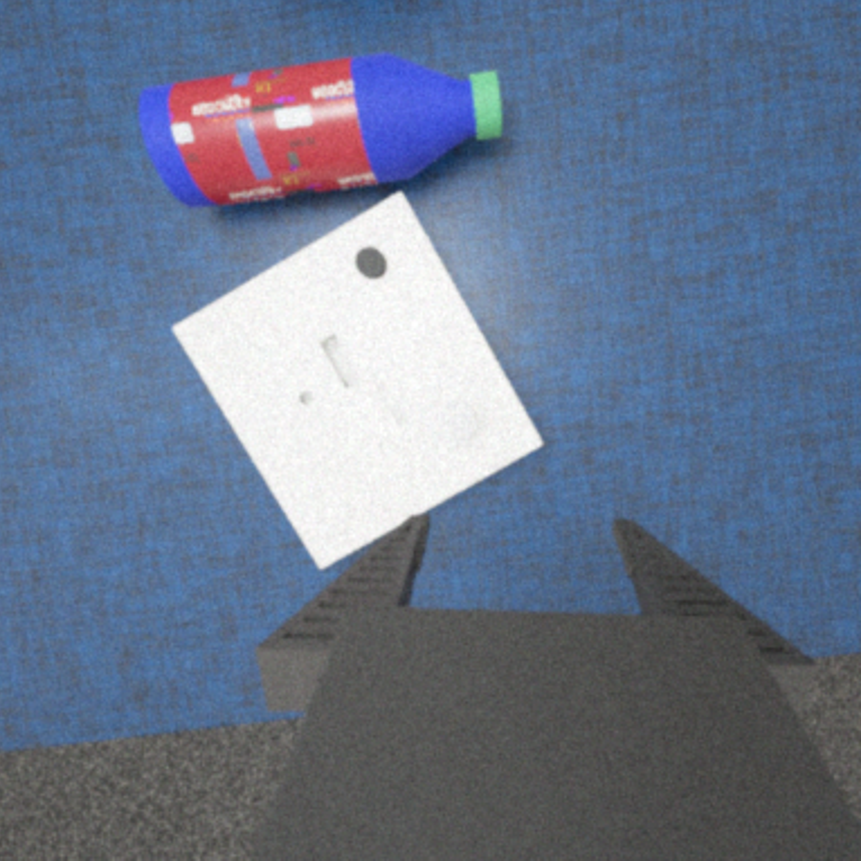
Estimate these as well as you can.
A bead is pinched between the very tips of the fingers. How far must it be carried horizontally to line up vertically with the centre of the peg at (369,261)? 5.4 inches
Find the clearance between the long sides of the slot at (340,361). 0.4 inches
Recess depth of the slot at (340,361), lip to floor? 0.5 inches
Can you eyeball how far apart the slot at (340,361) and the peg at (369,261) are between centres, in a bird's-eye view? 2.3 inches
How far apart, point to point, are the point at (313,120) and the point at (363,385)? 5.4 inches
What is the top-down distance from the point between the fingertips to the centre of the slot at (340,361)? 4.5 inches
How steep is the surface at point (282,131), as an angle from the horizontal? 23 deg
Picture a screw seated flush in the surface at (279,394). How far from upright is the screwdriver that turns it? 0 deg
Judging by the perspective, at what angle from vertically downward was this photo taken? 8 deg
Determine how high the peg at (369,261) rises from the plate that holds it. 0.3 inches
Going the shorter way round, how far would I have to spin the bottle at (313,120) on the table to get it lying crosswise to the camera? 8 deg
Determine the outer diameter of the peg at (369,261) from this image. 0.7 inches
